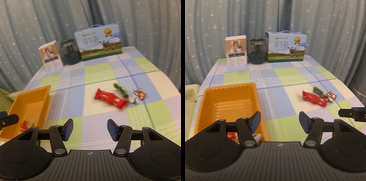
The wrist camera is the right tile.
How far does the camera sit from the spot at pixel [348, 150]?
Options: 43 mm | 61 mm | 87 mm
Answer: 43 mm
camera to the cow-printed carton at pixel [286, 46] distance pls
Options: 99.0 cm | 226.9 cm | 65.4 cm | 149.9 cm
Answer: 65.4 cm
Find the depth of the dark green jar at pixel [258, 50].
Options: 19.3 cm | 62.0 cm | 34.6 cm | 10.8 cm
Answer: 62.0 cm
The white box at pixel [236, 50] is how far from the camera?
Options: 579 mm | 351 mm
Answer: 579 mm
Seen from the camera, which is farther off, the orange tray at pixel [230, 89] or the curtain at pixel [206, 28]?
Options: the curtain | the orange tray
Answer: the curtain
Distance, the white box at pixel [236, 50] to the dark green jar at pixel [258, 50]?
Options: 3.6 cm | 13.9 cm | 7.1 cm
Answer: 13.9 cm
